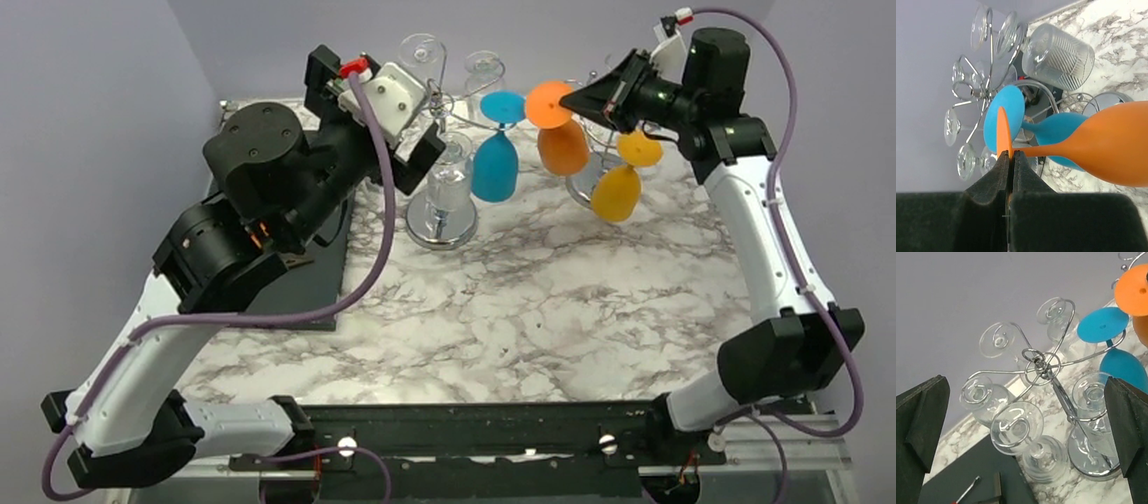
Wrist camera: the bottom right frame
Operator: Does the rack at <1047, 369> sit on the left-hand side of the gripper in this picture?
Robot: no
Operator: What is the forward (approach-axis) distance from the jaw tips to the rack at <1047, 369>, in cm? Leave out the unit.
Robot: 15.8
